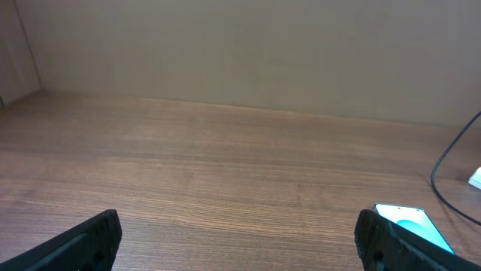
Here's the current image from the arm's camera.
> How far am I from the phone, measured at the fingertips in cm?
33.7 cm.
